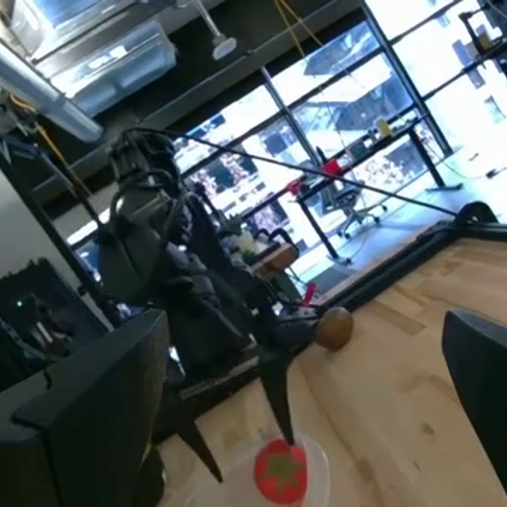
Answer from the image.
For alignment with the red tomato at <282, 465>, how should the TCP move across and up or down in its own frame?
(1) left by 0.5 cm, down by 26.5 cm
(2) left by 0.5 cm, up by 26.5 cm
1
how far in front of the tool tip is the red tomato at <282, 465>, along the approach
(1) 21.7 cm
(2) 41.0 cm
1
